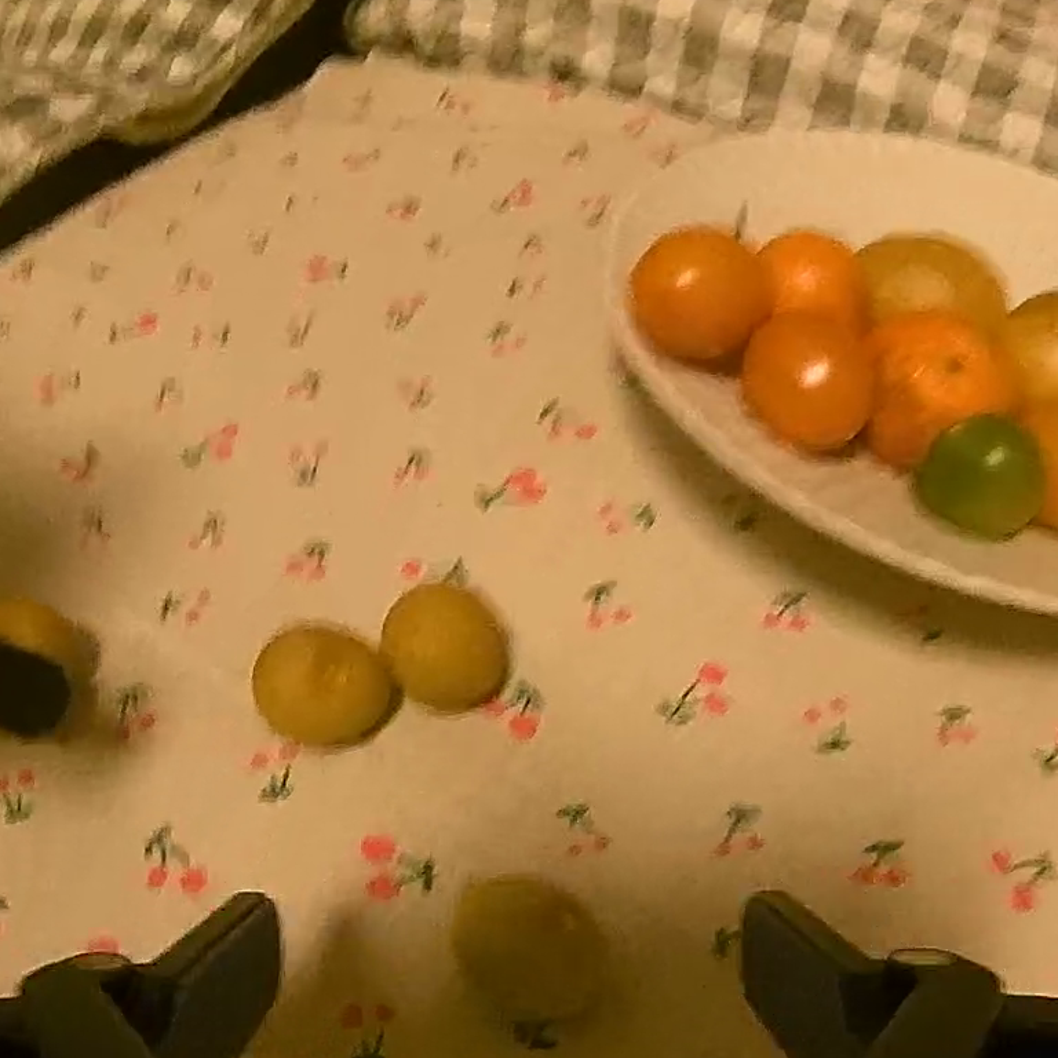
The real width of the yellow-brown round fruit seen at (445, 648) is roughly 2.4 cm.
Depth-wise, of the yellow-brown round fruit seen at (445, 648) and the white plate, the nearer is the yellow-brown round fruit.
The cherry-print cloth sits 28.9 cm from the camera.
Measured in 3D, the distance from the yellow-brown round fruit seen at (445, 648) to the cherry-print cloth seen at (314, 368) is 12.5 cm.
